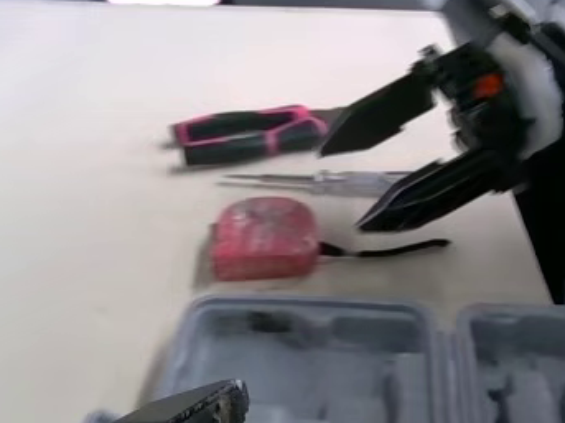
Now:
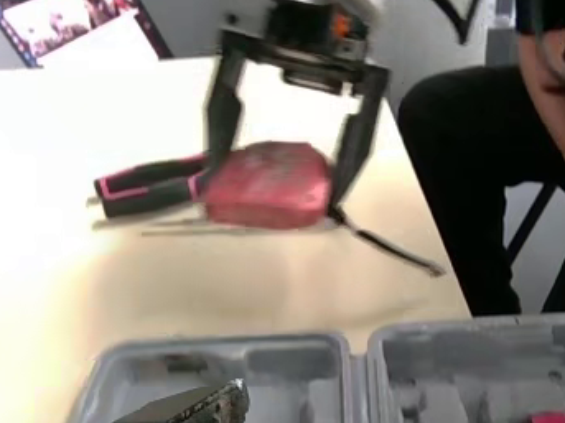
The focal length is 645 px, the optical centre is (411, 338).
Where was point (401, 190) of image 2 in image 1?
hidden
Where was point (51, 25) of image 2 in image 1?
out of view
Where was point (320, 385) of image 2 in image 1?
[407, 359]
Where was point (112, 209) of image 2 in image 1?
[191, 157]
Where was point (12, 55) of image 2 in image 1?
out of view
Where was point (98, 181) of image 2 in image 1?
[175, 126]
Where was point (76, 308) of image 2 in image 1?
[156, 255]
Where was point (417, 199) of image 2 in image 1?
hidden
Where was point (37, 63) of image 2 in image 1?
out of view
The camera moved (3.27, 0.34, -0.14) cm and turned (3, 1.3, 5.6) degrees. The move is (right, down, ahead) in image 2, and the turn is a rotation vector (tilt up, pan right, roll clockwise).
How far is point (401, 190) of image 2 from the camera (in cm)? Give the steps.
Same point in image 1: hidden, so can't triangulate
Estimated depth: about 43.7 cm
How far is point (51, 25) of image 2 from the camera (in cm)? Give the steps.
Same point in image 1: out of view, so can't triangulate
Estimated depth: about 79.3 cm
